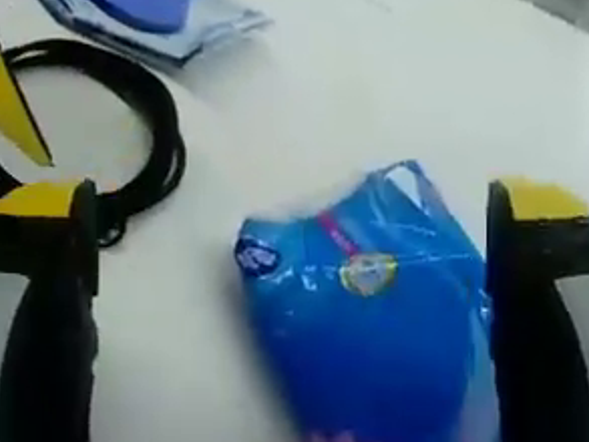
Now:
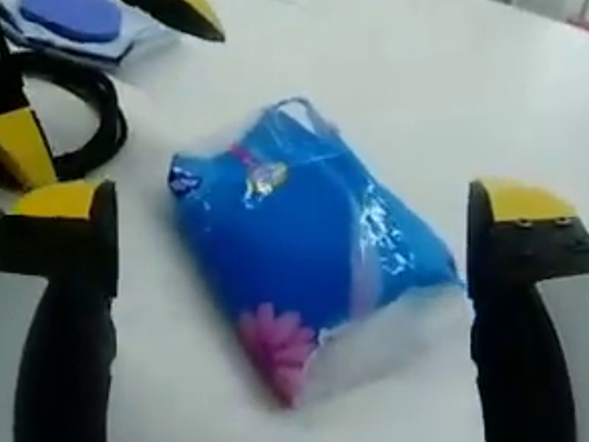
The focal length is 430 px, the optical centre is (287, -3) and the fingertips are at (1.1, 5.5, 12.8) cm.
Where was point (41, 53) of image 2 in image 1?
[88, 40]
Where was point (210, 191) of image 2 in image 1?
[290, 274]
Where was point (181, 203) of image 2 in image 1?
[254, 286]
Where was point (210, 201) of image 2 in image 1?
[290, 289]
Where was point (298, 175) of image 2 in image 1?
[408, 274]
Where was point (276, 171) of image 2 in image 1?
[380, 266]
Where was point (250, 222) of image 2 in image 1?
[339, 319]
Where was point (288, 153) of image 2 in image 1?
[394, 239]
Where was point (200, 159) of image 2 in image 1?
[276, 225]
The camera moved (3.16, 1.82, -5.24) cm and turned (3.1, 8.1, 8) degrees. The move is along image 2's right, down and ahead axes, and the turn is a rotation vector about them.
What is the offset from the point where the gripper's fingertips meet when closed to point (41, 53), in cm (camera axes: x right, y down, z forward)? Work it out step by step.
In image 1: (88, 40)
Lens distortion: significant, but it mostly cancels in the depth
Without the rotation = (88, 40) rotated by (-3.1, -8.1, -8) degrees = (17, 102)
Parallax in y = 102 - 53 = 49 px
Pixels from centre = 102 - (-3) = 105 px
Depth = (focal length * move down - pixels from centre * move ahead) / parallax = (430 * 1.82 - 105 * (-5.24)) / 49 = (782.6 - (-550.2)) / 49 = 1332.8 / 49 = 27.2 cm
Right of the camera ~ -17.9 cm
Down from the camera ~ 4.1 cm
From the fingertips = (right, down, depth) - fingertips = (-17.9, 4.1, 27.2) - (1.1, 5.5, 12.8) = (-19.0, -1.4, 14.4) cm
Between the fingers? no
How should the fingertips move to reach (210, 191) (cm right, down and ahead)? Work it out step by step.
In image 1: (290, 274)
Lens distortion: too large to triangulate
Estimated depth ~ 17.3 cm
Right of the camera ~ -3.4 cm
Down from the camera ~ 8.6 cm
From the fingertips = (right, down, depth) - fingertips = (-3.4, 8.6, 17.3) - (1.1, 5.5, 12.8) = (-4.5, 3.1, 4.5) cm
Between the fingers? no
